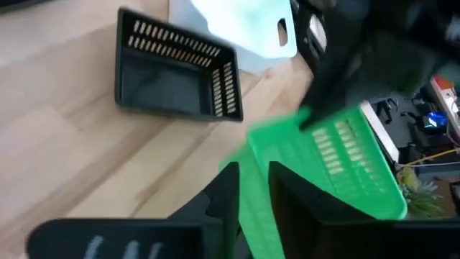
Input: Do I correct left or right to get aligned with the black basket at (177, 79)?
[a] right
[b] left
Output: b
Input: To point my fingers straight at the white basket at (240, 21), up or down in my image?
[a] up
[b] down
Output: a
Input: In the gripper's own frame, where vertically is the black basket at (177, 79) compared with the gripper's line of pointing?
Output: up: 1.0 centimetres
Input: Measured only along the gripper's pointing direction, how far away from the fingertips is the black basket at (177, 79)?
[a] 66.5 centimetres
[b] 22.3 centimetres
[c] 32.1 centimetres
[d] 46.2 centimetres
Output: b
